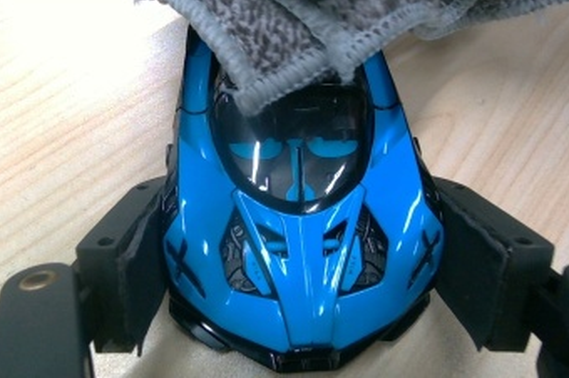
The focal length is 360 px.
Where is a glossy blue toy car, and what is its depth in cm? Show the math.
Position in the image: (303, 228)
Endpoints: (165, 191), (440, 226)
Span in the image = sqrt((440 - 165)^2 + (226 - 191)^2) = 277 px
True span ≈ 6.0 cm
Depth = focal length * true span / span in the image = 360 * 6.0 / 277 = 7.8 cm
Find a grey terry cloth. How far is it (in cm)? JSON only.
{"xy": [288, 29], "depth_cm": 7.9}
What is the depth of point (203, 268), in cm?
7.3
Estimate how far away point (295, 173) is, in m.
0.082
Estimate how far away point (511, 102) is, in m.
0.137
